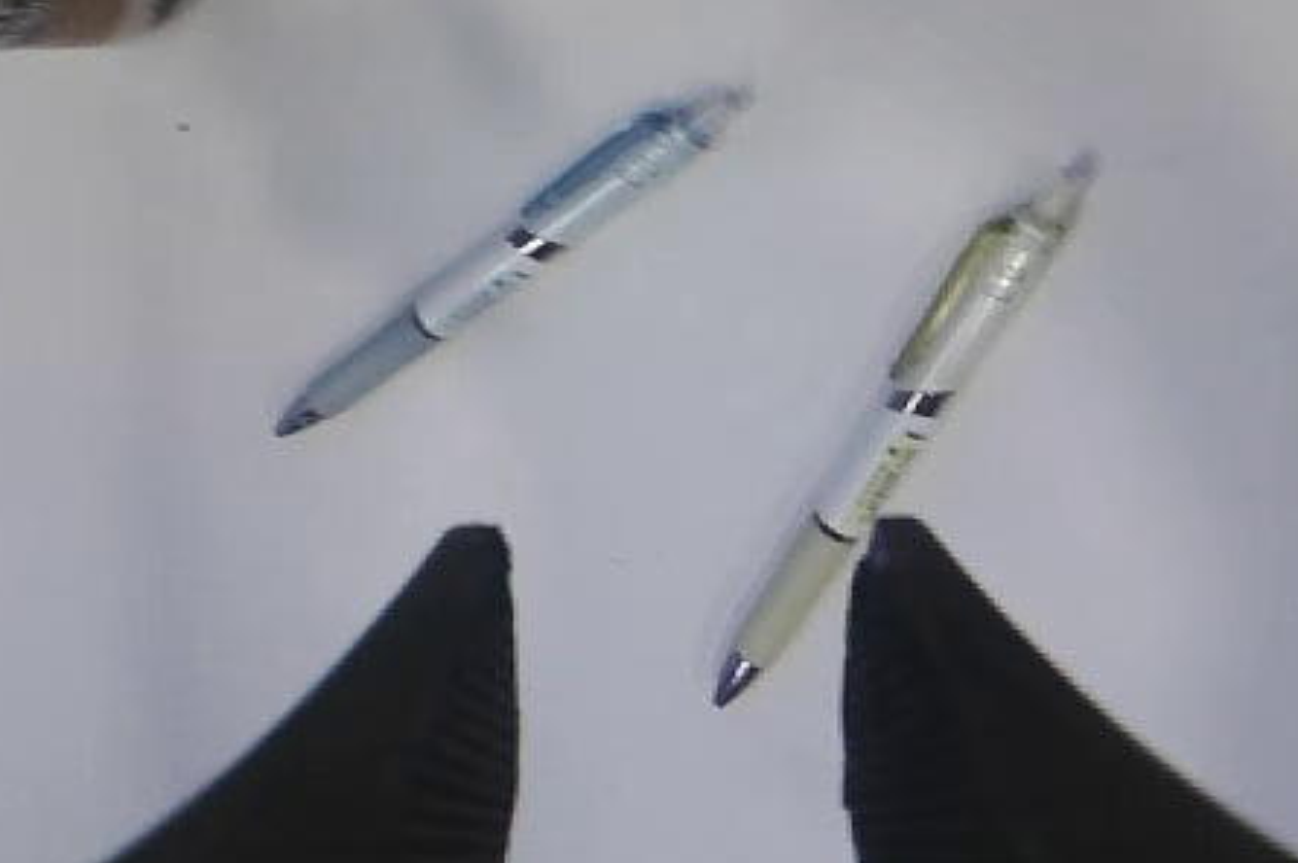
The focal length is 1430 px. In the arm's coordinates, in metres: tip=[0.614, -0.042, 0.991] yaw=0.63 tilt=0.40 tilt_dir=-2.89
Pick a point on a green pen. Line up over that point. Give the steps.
Green pen: pixel (905, 427)
Where the gripper would land: (1006, 132)
Error right in the picture ≈ -0.015 m
Error up in the picture ≈ -0.063 m
Picture right, in the arm's axes = (cos(yaw), sin(yaw)) = (cos(0.63), sin(0.63)) = (0.808, 0.589)
Picture up, in the arm's axes = (-sin(yaw), cos(yaw)) = (-0.589, 0.808)
Move = error right × picture right + error up × picture up = -0.015 × (0.808, 0.589) + (-0.063) × (-0.589, 0.808) = (0.025, -0.060) m
Goal = tip + move = (0.614, -0.042) + (0.025, -0.060) = (0.639, -0.102) m
Length of the move = √(0.025² + (-0.060)²) = 0.065 m
Already lined up (within 0.02 m)? 0.065 ≥ 0.02, so no
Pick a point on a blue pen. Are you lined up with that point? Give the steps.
Blue pen: pixel (511, 263)
Where the gripper would land: (1006, 132)
Error right in the picture ≈ -0.112 m
Error up in the picture ≈ -0.037 m
Picture right, in the arm's axes = (cos(yaw), sin(yaw)) = (cos(0.63), sin(0.63)) = (0.808, 0.589)
Picture up, in the arm's axes = (-sin(yaw), cos(yaw)) = (-0.589, 0.808)
Move = error right × picture right + error up × picture up = -0.112 × (0.808, 0.589) + (-0.037) × (-0.589, 0.808) = (-0.069, -0.096) m
Goal = tip + move = (0.614, -0.042) + (-0.069, -0.096) = (0.545, -0.138) m
Length of the move = √((-0.069)² + (-0.096)²) = 0.118 m
Lined up (within 0.02 m)? 0.118 ≥ 0.02, so no
